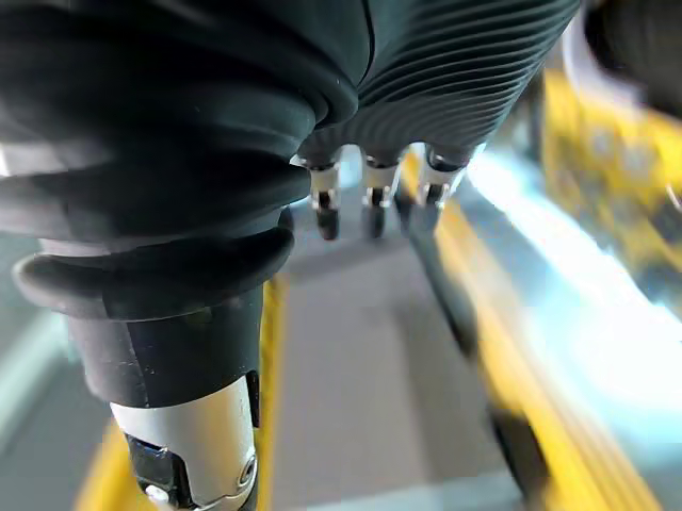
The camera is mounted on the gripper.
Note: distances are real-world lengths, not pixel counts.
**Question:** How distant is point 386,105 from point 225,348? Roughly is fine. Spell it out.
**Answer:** seventy-seven millimetres

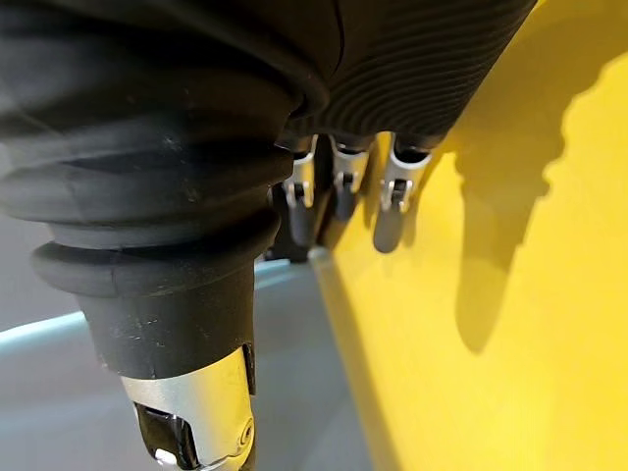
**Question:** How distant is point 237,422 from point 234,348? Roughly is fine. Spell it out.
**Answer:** twenty-six millimetres

